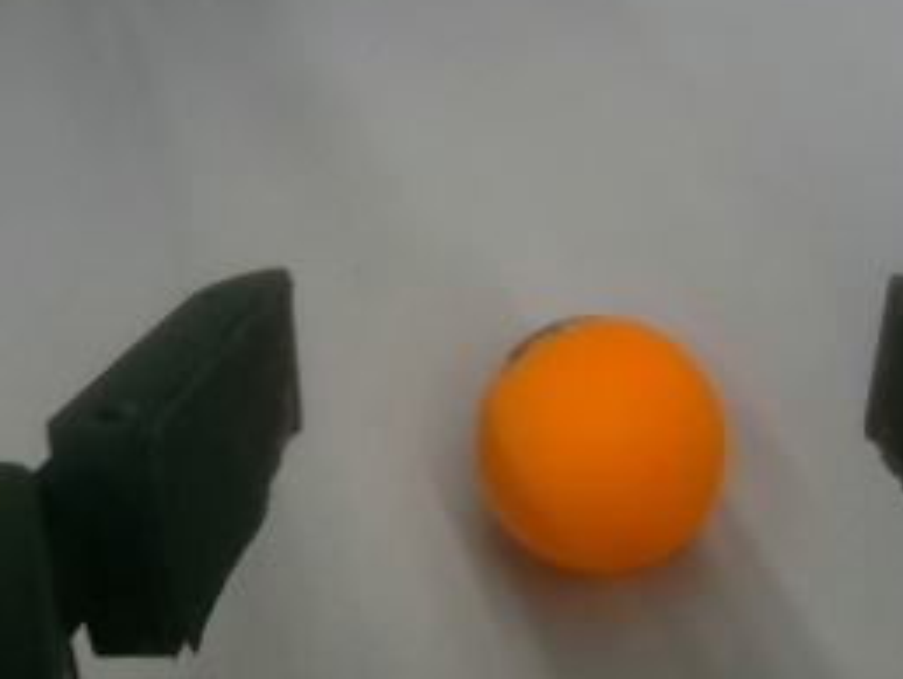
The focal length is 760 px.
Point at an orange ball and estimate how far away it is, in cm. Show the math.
Position in the image: (600, 446)
Endpoints: (600, 316), (600, 568)
Apparent size = 568 - 316 = 252 px
True size ≈ 3.8 cm
Depth = focal length * true size / apparent size = 760 * 3.8 / 252 = 11.5 cm
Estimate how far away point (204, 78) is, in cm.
20.6
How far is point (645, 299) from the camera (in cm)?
16.5
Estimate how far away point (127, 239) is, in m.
0.179
